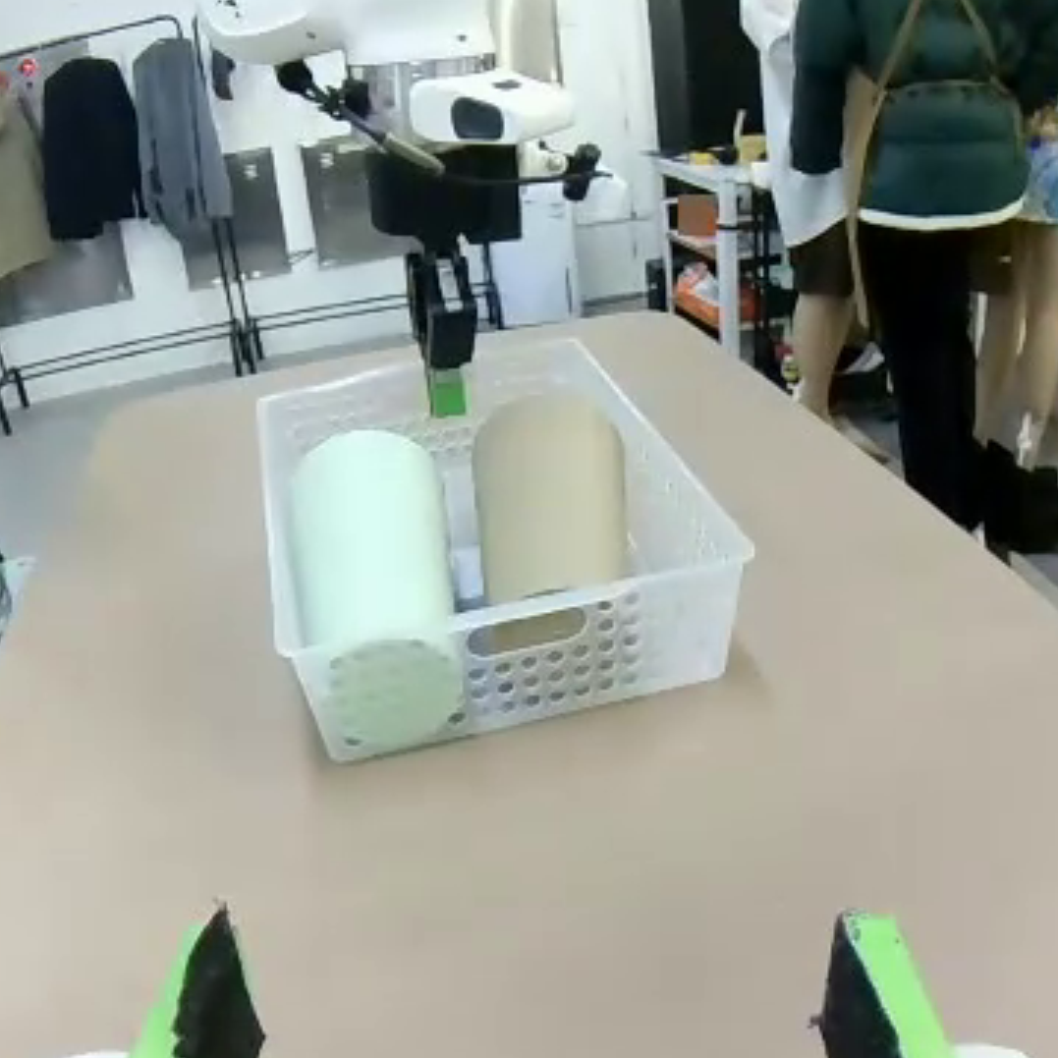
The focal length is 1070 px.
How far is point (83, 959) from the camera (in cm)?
38.6
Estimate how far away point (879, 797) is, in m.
0.422
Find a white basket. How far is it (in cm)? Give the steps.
Position in the image: (646, 635)
Opposite edges: (272, 588), (702, 487)
Apparent size = √((702 − 272)² + (588 − 487)²) = 442 px
True size ≈ 20.9 cm
Distance = focal length × true size ÷ apparent size = 1070 × 20.9 ÷ 442 = 50.6 cm
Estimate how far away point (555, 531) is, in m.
0.504
